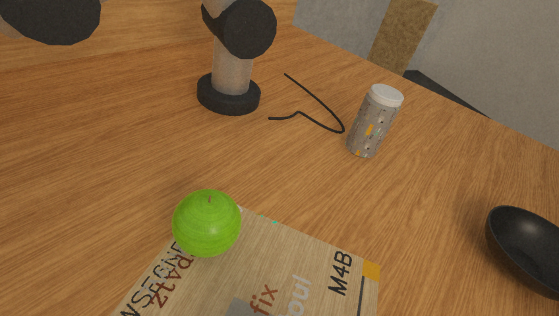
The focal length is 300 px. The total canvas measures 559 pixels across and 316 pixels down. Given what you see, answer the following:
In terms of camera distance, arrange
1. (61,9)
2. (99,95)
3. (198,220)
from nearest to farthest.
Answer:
(198,220) < (61,9) < (99,95)

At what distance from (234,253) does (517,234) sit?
0.49 meters

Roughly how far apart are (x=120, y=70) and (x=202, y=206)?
1.616ft

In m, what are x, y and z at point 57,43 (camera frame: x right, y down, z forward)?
(-0.281, -0.146, 0.382)

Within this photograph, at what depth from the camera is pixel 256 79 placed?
2.564 ft

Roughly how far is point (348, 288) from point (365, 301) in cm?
2.5

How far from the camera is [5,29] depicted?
14.54 inches

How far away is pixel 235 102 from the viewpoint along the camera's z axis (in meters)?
0.61

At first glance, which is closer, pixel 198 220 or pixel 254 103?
pixel 198 220

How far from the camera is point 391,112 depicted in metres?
0.54

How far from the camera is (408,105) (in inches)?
34.10

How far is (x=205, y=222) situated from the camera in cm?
33.3

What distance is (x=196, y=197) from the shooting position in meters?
0.35

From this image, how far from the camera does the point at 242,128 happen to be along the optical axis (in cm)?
60.6

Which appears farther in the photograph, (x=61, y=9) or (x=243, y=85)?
(x=243, y=85)

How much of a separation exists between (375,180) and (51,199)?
1.675 ft

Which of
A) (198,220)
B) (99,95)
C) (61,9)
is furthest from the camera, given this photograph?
(99,95)

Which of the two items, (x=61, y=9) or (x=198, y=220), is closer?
(x=198, y=220)

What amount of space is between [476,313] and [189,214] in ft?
1.30

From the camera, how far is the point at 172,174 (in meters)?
0.47

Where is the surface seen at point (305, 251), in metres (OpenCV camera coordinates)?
(0.036, 0.129, 0.418)

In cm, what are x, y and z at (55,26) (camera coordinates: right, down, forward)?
(-27.5, -16.2, 37.0)

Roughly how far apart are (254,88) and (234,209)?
1.229ft
